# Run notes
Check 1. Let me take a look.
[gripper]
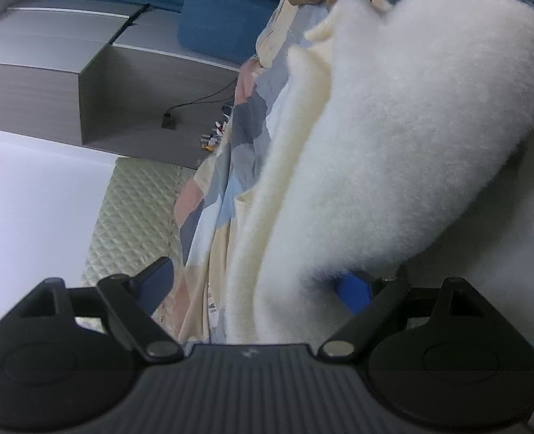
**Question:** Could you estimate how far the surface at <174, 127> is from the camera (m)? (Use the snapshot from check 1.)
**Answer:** 1.637 meters

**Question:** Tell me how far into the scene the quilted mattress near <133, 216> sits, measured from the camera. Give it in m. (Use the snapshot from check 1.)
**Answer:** 1.202 meters

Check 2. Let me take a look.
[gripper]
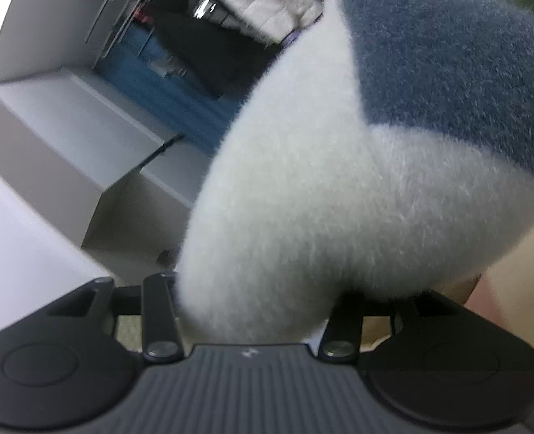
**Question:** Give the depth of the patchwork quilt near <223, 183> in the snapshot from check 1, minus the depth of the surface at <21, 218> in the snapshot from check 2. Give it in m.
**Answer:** -0.473 meters

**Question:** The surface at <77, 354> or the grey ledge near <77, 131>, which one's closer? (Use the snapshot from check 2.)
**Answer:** the surface at <77, 354>

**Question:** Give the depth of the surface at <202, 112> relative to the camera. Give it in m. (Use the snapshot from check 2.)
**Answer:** 2.068 meters

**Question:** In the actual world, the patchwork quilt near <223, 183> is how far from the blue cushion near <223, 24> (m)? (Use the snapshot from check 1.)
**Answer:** 0.917 meters

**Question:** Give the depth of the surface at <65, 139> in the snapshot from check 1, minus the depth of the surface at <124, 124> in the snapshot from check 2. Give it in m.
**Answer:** -0.404 meters

